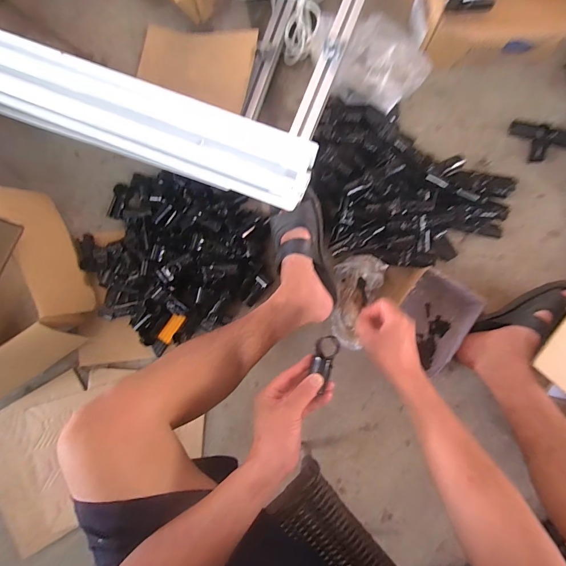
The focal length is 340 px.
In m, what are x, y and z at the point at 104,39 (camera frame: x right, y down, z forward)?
(-0.472, -0.641, 0.906)

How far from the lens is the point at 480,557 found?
0.38 metres

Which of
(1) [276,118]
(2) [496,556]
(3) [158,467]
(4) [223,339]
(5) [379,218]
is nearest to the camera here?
(2) [496,556]

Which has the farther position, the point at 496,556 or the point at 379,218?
the point at 379,218

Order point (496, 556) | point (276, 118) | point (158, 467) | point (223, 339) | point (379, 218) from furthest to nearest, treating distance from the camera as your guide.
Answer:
point (276, 118) > point (379, 218) > point (223, 339) > point (158, 467) > point (496, 556)

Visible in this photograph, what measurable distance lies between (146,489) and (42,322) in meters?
0.45

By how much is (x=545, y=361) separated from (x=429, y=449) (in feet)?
0.96

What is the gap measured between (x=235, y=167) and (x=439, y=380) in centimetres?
61.5

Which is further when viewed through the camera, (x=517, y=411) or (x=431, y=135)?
(x=431, y=135)

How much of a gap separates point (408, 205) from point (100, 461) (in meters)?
0.67

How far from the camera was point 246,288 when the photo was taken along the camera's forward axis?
763 millimetres

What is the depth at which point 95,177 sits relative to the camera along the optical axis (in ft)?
2.67

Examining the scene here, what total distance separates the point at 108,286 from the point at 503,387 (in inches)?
32.40

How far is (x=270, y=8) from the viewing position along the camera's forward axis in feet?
2.75

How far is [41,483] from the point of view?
32.01 inches

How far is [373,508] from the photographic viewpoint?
0.74 meters

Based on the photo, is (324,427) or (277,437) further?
(324,427)

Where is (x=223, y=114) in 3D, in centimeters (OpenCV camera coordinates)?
(-10.6, -30.3, 61.9)

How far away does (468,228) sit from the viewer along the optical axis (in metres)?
0.73

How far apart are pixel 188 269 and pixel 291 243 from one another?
22.9 cm

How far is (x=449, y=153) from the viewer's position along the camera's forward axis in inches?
30.77

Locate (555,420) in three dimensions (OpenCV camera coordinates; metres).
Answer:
(0.425, 0.214, 0.536)

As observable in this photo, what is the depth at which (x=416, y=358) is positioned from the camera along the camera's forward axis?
503 millimetres
